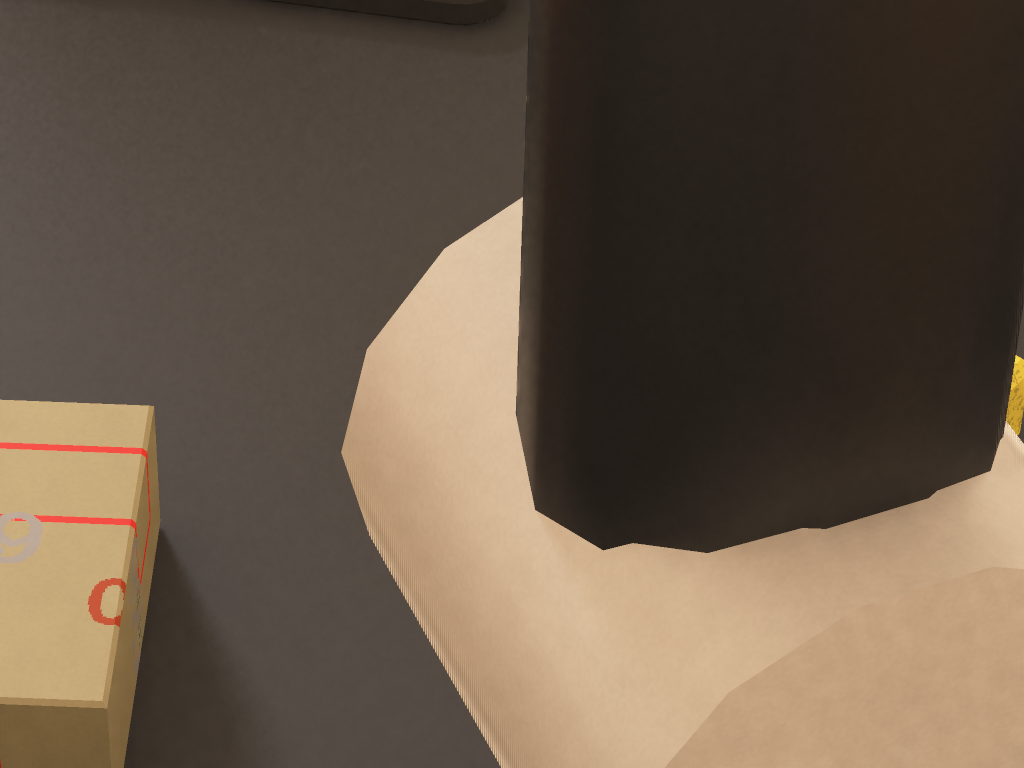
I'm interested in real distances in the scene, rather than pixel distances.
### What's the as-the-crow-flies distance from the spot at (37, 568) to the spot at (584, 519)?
around 19.6 cm

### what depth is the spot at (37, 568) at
around 61.1 cm

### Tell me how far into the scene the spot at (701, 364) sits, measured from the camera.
around 40.9 cm

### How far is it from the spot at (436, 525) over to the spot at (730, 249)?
around 8.0 cm

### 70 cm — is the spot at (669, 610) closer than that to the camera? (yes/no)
yes

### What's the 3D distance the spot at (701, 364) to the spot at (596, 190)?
around 2.3 cm

